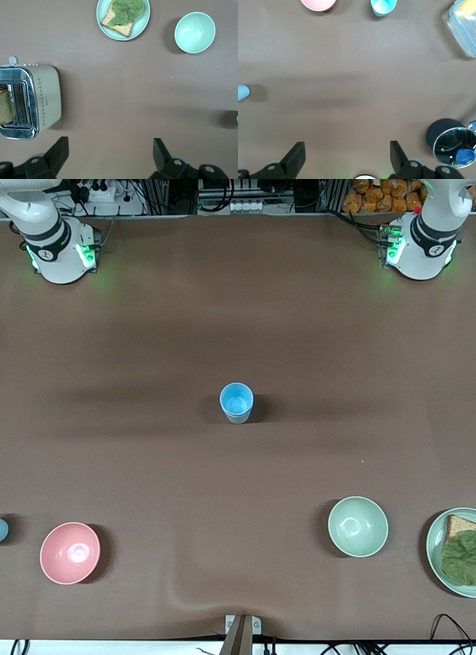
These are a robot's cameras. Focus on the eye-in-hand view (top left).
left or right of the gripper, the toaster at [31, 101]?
left

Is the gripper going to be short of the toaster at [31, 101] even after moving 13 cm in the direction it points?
yes

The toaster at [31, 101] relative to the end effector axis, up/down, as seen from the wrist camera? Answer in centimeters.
up: 0.3 cm

